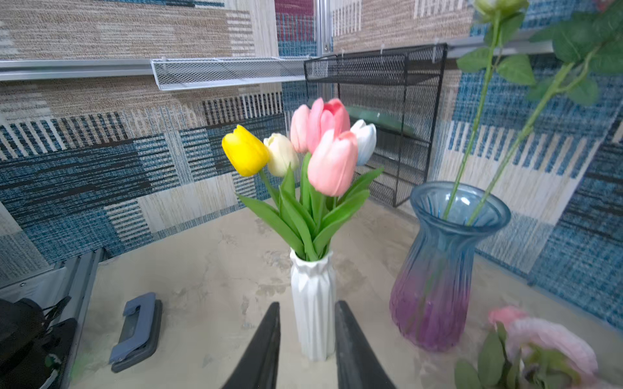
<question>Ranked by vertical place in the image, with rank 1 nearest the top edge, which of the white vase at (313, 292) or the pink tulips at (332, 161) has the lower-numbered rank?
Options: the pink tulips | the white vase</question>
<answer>the pink tulips</answer>
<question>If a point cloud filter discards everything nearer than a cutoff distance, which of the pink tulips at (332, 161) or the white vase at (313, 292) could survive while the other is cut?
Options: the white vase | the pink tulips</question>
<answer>the white vase</answer>
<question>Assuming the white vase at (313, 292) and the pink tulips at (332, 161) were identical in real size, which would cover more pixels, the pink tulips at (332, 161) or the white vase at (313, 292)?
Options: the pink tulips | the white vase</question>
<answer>the pink tulips</answer>
